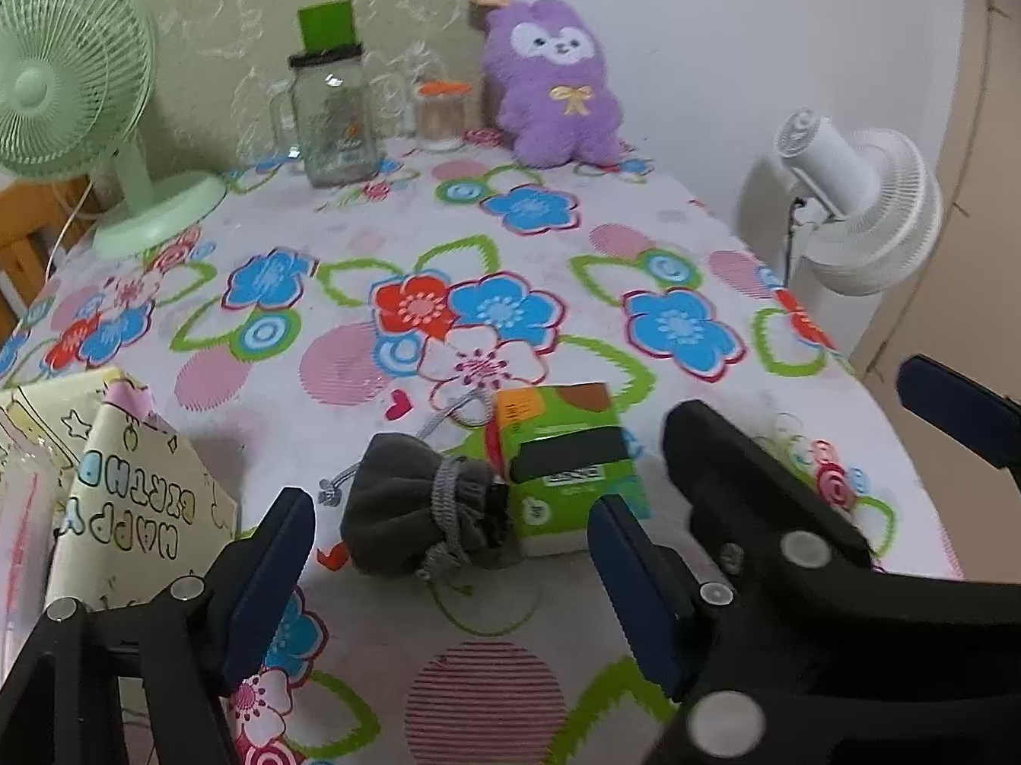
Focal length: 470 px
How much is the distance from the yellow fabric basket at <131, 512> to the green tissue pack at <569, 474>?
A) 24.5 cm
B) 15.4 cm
B) 15.4 cm

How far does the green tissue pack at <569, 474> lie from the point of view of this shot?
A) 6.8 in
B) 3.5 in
A) 6.8 in

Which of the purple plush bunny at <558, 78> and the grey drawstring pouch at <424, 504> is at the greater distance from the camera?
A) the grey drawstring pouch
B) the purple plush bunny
B) the purple plush bunny

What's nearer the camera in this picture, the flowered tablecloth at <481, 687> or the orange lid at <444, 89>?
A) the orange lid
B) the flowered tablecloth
B) the flowered tablecloth

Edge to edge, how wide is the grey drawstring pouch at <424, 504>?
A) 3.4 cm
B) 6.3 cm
B) 6.3 cm

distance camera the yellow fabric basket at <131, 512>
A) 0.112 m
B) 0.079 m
A) 0.112 m

